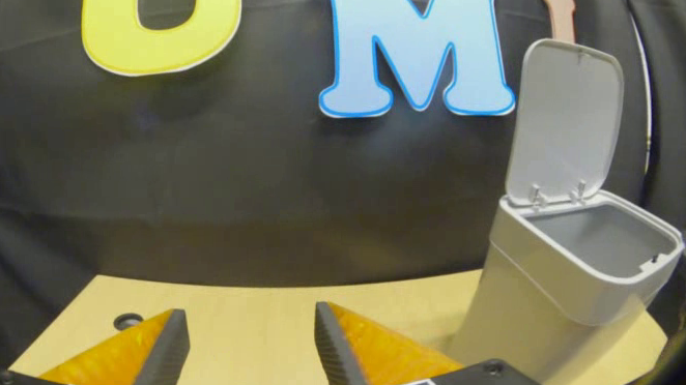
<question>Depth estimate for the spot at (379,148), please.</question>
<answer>Approximately 45.9 centimeters.</answer>
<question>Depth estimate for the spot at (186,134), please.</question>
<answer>Approximately 40.4 centimeters.</answer>
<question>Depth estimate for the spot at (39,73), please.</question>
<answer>Approximately 31.1 centimeters.</answer>
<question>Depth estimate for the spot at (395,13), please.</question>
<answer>Approximately 38.0 centimeters.</answer>
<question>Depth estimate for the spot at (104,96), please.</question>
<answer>Approximately 35.7 centimeters.</answer>
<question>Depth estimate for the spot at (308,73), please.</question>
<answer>Approximately 40.9 centimeters.</answer>
